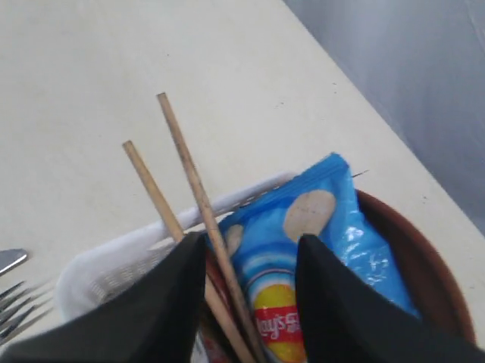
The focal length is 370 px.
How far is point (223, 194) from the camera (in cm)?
29.7
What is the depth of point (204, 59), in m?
0.347
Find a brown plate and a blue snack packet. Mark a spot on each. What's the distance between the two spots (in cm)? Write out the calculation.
Brown plate: at (413, 250), depth ≈ 16.6 cm
Blue snack packet: at (318, 219), depth ≈ 17.2 cm
Gap in the image plane ≈ 4.2 cm
Depth gap = 17.2 - 16.6 = 0.6 cm
Total distance = sqrt(gap in the image plane^2 + depth gap^2) = sqrt(4.2^2 + 0.6^2) = 4.2 cm
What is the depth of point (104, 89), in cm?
30.5
